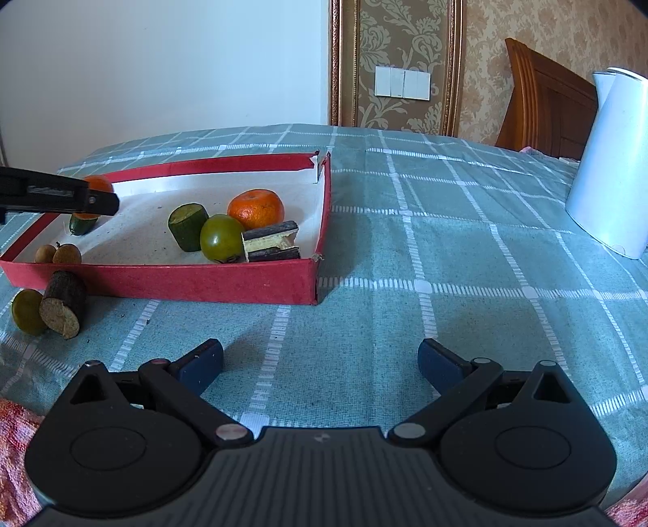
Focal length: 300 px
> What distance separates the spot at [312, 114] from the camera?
approx. 31.8 inches
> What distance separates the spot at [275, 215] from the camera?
approx. 8.7 inches
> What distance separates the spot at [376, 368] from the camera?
approx. 5.7 inches
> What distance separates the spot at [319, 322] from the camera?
approx. 6.7 inches
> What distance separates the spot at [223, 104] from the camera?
approx. 29.2 inches
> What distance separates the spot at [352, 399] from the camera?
approx. 5.2 inches
